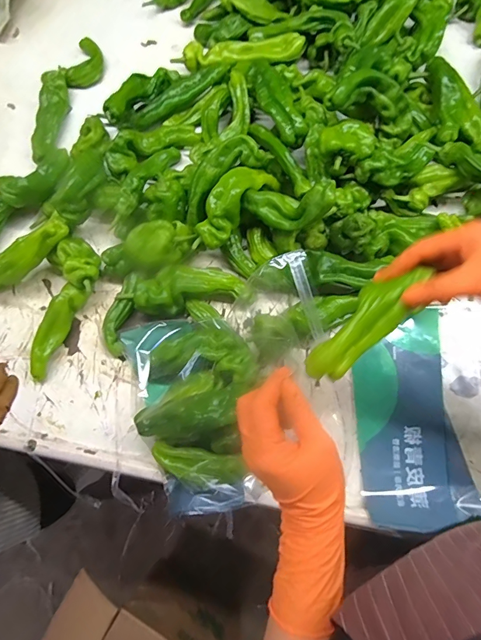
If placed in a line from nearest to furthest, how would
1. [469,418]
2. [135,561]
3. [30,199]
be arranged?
1. [469,418]
2. [30,199]
3. [135,561]

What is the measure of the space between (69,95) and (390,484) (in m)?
0.77

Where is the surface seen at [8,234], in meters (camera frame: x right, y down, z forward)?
(-0.356, -0.132, 0.594)

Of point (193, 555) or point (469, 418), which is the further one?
point (193, 555)

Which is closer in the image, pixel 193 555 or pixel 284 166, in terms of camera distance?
pixel 284 166

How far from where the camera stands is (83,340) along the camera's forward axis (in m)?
0.55

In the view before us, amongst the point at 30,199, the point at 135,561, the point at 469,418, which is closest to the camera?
the point at 469,418

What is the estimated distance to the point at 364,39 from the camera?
2.047 ft

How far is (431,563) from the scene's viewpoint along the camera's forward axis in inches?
10.75

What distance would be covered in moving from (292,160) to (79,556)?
1.26 m

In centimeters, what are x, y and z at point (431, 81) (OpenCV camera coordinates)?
(28.1, -35.2, 56.9)

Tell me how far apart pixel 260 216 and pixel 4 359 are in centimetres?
40.8

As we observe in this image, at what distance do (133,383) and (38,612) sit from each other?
1.16m

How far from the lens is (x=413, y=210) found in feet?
1.80

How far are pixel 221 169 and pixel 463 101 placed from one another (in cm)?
36.3

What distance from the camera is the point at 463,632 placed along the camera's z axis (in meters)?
0.20

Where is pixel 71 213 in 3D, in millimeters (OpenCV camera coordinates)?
(-238, -151, 544)

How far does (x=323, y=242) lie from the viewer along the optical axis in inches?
21.03

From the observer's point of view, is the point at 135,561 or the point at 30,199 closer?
the point at 30,199

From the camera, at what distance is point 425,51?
591mm

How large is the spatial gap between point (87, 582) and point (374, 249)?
973 mm

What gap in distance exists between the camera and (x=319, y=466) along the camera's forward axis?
302 millimetres

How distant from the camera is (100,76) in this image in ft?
2.19
